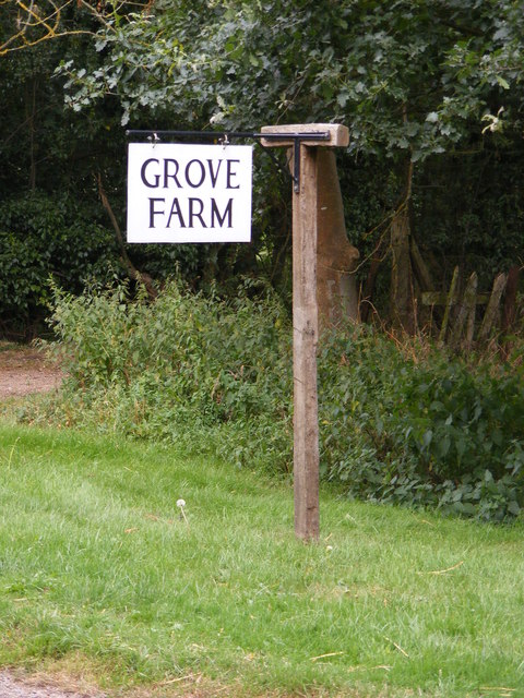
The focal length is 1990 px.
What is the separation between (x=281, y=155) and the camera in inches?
827

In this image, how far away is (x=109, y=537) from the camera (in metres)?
11.8

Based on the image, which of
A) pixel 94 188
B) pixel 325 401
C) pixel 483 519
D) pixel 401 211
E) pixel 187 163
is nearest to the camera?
pixel 187 163

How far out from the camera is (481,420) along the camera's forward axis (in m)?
16.2

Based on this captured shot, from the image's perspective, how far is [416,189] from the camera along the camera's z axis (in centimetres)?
3734

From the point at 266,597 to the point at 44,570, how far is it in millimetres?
1204

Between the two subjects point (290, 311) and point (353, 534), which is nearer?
point (353, 534)

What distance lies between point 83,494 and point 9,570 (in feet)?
11.9

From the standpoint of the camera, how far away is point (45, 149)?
125ft

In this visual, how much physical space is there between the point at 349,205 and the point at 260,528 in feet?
79.5

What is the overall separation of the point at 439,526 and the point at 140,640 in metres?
5.91

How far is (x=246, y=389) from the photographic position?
2008cm

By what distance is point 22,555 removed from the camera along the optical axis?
1083 cm

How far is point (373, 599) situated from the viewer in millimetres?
10266

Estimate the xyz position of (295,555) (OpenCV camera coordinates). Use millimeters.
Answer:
(196, 1218, 11703)

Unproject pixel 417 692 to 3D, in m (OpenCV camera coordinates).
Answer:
(0.64, 1.41, 8.16)

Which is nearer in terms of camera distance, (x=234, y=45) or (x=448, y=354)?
(x=234, y=45)

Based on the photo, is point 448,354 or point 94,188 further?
point 94,188

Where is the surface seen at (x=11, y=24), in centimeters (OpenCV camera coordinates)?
(-410, -532, 3256)

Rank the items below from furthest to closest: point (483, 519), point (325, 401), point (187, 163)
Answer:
point (325, 401), point (483, 519), point (187, 163)

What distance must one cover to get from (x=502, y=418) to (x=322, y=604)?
20.8 feet

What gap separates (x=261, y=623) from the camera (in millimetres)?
9367

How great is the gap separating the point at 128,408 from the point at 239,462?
2.52m
